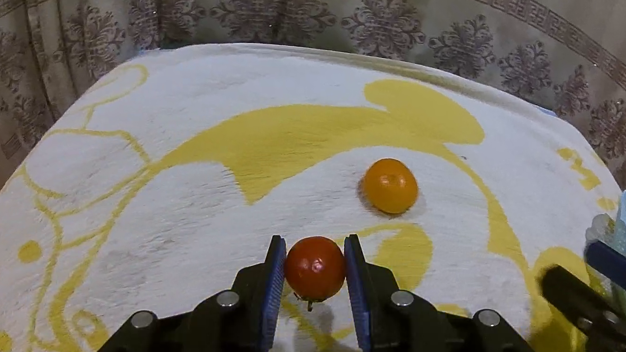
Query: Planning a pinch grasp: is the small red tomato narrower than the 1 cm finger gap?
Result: Nope.
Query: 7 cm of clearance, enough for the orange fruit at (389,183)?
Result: Yep.
